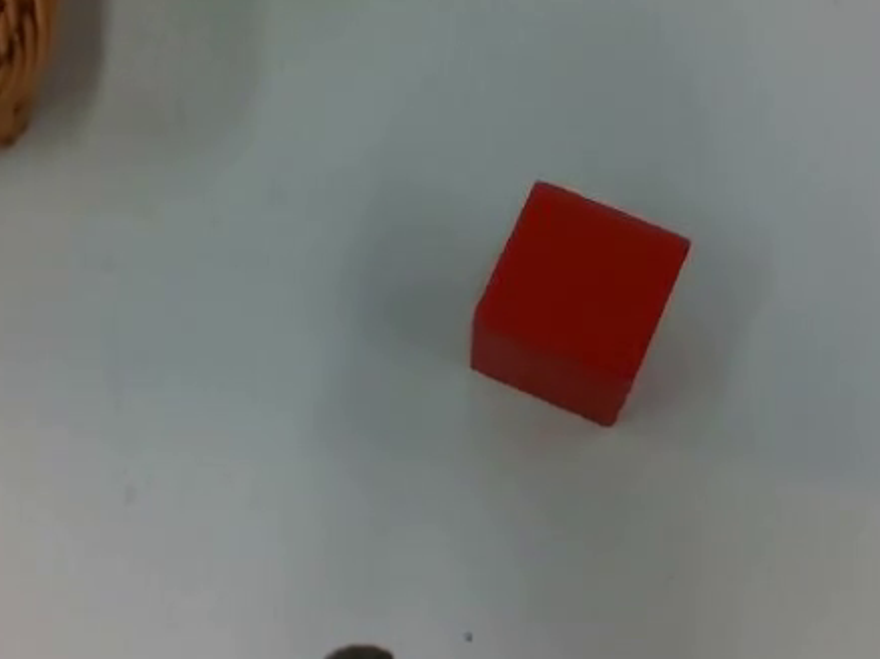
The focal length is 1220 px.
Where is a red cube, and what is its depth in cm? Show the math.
Position in the image: (581, 302)
Endpoints: (534, 395), (612, 209)
Apparent span = √((612 − 534)² + (395 − 209)²) = 202 px
True span ≈ 6.2 cm
Distance from the camera = focal length × true span / apparent span = 1220 × 6.2 / 202 = 37.4 cm
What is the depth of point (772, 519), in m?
0.372
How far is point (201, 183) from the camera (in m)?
0.405
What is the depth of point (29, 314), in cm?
39.0
